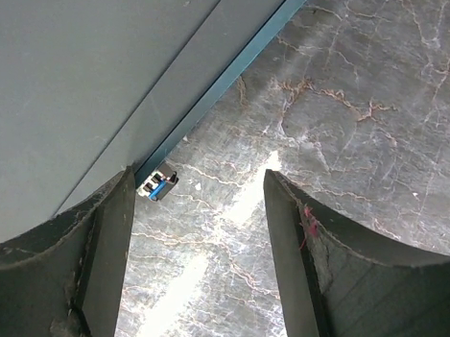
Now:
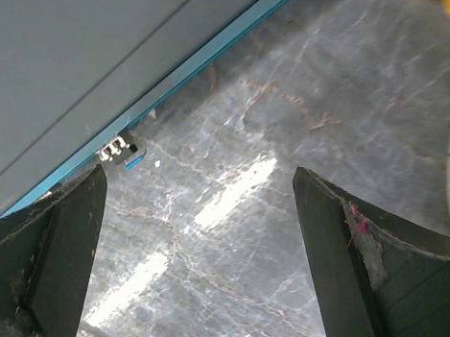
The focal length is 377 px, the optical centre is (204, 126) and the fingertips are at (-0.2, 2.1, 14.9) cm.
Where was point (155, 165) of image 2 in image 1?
[196, 189]
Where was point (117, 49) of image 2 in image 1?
[140, 80]
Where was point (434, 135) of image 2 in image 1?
out of view
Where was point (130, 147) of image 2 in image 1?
[171, 180]
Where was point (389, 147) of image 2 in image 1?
[448, 124]
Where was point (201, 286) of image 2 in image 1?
[267, 303]
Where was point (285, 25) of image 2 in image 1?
[310, 15]
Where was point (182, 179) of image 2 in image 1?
[228, 197]
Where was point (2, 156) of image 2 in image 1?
[38, 213]
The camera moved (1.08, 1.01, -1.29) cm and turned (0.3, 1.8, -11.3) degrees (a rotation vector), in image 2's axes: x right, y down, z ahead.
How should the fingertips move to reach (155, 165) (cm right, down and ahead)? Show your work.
Match in image 1: (196, 189)
Lens distortion: small
Corrected for the turn = (196, 189) rotated by (-0.3, -1.8, 11.3) degrees = (172, 187)
Shift in y = 187 − 165 = 22 px
Pixels from centre = 187 − 126 = 61 px
Depth = (focal length × move down − pixels from centre × move ahead) ÷ shift = (377 × 1.01 − 61 × (-1.29)) ÷ 22 = (380.77 − (-78.69)) ÷ 22 = 459.46 ÷ 22 = 20.9 cm
Right of the camera = (x − centre x) × depth ÷ focal length = (155 − 204) × 20.9 ÷ 377 = -2.7 cm
Down from the camera = (y − centre y) × depth ÷ focal length = (165 − 126) × 20.9 ÷ 377 = 2.2 cm
From the fingertips = (right, down, depth) − fingertips = (-2.7, 2.2, 20.9) − (-0.2, 2.1, 14.9) = (-2.5, 0.1, 6.0) cm
Between the fingers? no
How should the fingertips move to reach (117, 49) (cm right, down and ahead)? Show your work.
Match in image 1: (140, 80)
Lens distortion: small
Corrected for the turn = (140, 80) rotated by (-0.3, -1.8, 11.3) degrees = (138, 69)
Shift in x = 138 − 117 = 21 px
Pixels from centre = 138 − 204 = -66 px
Depth = (focal length × move right − pixels from centre × move ahead) ÷ shift = (377 × 1.08 − (-66) × (-1.29)) ÷ 21 = (407.16 − 85.14) ÷ 21 = 322.02 ÷ 21 = 15.3 cm
Right of the camera = (x − centre x) × depth ÷ focal length = (117 − 204) × 15.3 ÷ 377 = -3.5 cm
Down from the camera = (y − centre y) × depth ÷ focal length = (49 − 126) × 15.3 ÷ 377 = -3.1 cm
From the fingertips = (right, down, depth) − fingertips = (-3.5, -3.1, 15.3) − (-0.2, 2.1, 14.9) = (-3.3, -5.2, 0.4) cm
Between the fingers? no
